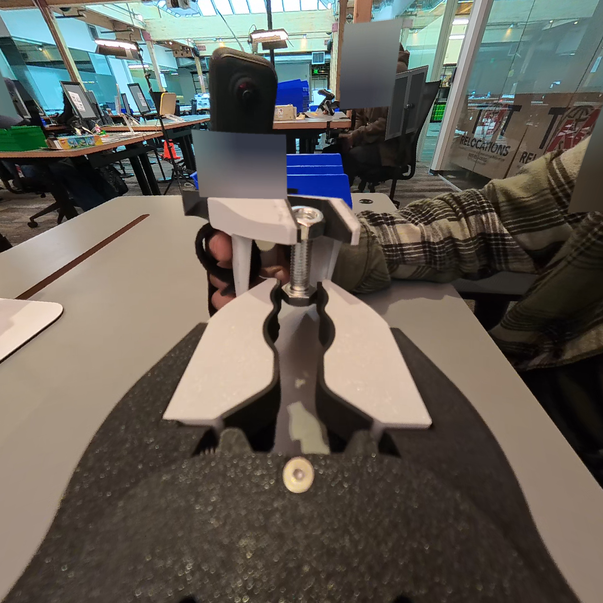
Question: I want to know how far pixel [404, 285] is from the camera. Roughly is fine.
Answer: 14 in.

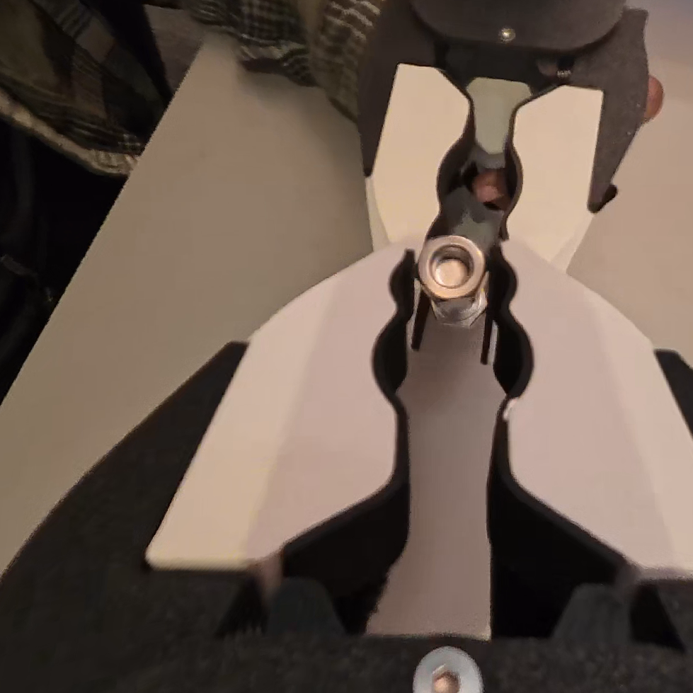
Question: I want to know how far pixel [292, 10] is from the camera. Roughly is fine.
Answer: 12 in.

